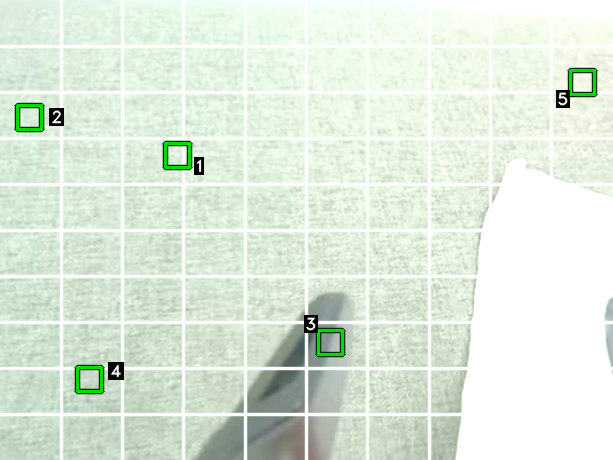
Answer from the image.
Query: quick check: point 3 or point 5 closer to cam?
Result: point 3
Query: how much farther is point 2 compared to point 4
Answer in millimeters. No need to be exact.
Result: 53 millimeters
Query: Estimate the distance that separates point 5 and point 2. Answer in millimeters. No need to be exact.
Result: 209 millimeters
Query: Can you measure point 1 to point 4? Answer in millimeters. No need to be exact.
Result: 77 millimeters
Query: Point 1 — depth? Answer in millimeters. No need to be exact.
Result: 214 millimeters
